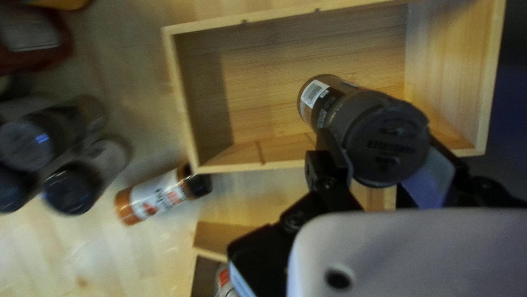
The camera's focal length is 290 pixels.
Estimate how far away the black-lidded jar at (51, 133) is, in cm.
24.3
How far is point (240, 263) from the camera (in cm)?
9.9
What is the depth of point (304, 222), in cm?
10.8
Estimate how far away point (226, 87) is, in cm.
33.4
